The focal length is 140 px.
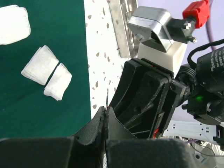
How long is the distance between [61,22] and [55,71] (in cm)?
11.0

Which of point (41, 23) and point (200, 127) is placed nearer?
point (41, 23)

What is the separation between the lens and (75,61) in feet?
1.12

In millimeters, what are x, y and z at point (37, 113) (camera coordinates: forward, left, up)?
(266, 151, -56)

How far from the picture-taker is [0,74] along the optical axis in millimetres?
212

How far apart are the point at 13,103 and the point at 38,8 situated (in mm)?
180

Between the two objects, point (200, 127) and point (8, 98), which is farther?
point (200, 127)

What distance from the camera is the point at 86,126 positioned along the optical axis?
0.09 metres

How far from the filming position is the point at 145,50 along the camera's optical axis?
177 millimetres

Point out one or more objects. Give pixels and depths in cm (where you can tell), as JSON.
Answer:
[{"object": "steel tray", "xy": [119, 31], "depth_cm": 50.4}, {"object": "thin metal instrument", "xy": [107, 96]}]

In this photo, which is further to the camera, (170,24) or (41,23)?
(41,23)

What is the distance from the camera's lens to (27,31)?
242 mm

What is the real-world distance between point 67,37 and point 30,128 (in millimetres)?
208

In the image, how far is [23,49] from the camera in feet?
0.79

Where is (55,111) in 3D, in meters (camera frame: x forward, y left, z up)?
(0.301, 0.130, -0.059)

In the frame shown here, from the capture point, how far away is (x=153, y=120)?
6.55 inches

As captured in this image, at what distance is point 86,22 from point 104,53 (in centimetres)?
11.6

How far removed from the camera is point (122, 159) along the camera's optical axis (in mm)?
30
